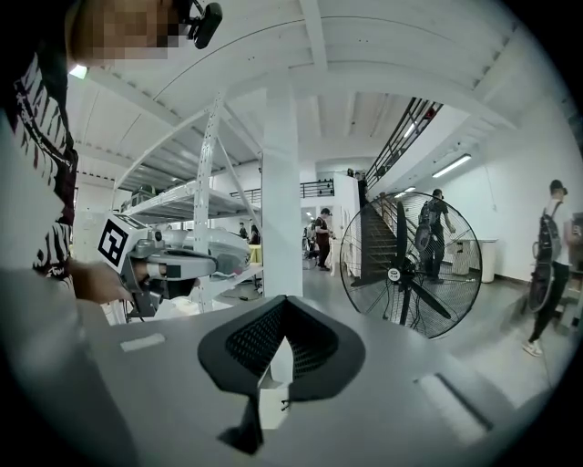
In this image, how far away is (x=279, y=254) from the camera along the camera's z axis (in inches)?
33.76

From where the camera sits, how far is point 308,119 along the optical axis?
4.744m

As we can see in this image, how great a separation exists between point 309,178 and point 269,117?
229.85 inches

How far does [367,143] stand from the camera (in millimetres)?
5493

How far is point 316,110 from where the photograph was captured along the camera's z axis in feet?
13.964

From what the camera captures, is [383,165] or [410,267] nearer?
[410,267]

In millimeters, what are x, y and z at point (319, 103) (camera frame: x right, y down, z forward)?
(1020, -4563, 3867)

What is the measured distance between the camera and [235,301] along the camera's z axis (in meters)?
1.826

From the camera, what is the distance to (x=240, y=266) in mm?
713

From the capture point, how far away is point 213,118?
464mm

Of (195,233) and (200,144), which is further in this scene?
(200,144)

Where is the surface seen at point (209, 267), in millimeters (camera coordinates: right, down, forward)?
(-127, 58, 192)

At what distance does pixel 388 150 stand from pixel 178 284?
5142 mm

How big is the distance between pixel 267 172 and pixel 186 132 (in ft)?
1.871

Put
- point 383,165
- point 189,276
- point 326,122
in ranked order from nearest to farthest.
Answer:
point 189,276
point 383,165
point 326,122

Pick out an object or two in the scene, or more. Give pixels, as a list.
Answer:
- box (271, 404)

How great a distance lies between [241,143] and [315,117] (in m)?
5.647

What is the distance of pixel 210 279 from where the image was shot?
0.569 metres
